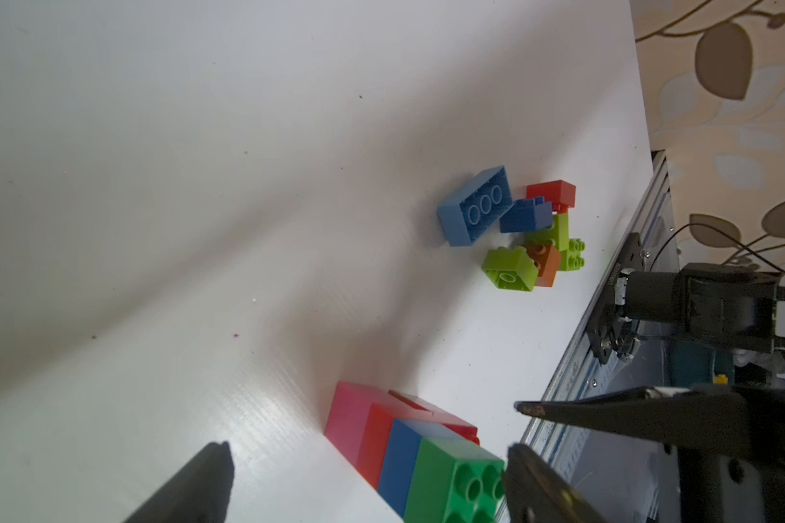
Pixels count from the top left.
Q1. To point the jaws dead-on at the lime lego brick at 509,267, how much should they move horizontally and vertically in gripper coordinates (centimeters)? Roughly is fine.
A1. Aligning the claw with the lime lego brick at 509,267 in the gripper's own frame takes 11 centimeters right and 2 centimeters down.

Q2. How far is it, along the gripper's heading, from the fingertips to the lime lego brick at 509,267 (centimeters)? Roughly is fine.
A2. Close to 17 centimeters.

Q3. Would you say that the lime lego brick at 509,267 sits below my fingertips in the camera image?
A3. No.

